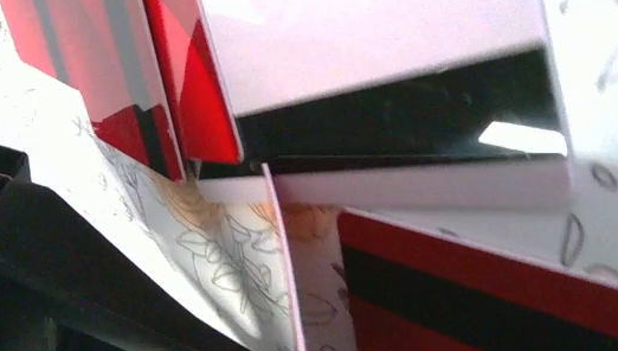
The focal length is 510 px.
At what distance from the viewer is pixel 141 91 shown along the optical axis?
12.2 centimetres

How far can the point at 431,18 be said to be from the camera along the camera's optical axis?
60mm

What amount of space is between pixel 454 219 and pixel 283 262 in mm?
45

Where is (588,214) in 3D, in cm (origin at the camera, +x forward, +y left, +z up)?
(5.5, -3.0, -0.4)

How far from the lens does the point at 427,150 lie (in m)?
0.068

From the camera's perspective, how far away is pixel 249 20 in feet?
0.273

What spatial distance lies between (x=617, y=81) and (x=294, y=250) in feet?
0.213

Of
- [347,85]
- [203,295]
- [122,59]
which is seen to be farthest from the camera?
[203,295]

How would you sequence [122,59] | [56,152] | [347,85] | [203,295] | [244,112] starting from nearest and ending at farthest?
[347,85]
[244,112]
[122,59]
[203,295]
[56,152]

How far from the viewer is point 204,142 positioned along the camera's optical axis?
110 mm

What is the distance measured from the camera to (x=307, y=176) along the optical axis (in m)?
0.088

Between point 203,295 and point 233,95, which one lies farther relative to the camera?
point 203,295

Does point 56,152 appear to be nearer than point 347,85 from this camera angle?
No

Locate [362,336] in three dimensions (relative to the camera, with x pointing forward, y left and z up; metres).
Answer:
(0.094, -0.010, -0.030)

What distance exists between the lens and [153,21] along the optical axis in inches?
4.13

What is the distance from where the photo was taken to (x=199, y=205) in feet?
0.407

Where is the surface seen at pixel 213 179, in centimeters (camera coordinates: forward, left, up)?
(11.3, 2.1, -0.1)

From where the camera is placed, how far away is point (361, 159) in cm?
7.7

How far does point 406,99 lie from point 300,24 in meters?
0.021

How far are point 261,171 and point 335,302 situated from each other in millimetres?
29

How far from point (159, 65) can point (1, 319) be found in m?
0.065

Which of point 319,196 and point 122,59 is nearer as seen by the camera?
point 319,196

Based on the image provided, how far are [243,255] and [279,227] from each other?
0.020 m
